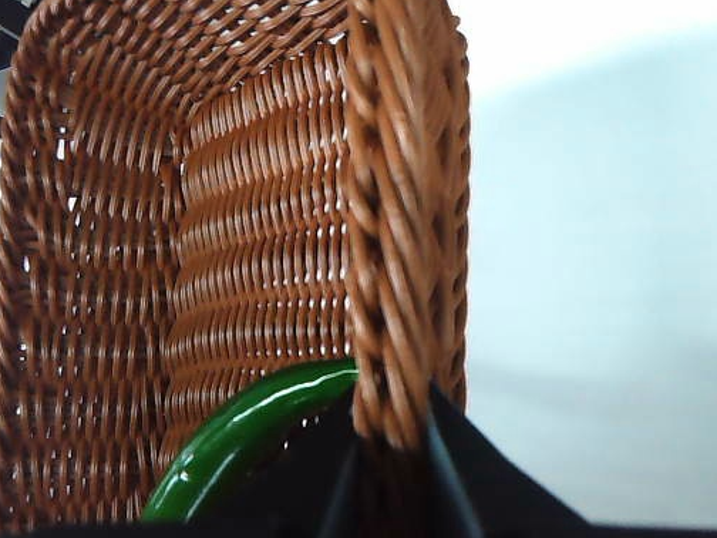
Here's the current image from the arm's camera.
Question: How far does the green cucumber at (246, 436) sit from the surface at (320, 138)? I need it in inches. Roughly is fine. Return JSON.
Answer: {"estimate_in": 4}

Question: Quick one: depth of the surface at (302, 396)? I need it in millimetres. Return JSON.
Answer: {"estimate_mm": 173}

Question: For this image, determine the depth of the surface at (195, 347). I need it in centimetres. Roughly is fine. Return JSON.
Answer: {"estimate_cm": 25}

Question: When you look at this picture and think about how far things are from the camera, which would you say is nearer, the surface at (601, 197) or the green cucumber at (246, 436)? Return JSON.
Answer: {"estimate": "green cucumber at (246, 436)"}

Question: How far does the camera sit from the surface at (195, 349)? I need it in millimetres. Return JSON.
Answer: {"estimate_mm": 252}

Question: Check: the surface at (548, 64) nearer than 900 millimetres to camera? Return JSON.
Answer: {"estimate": true}

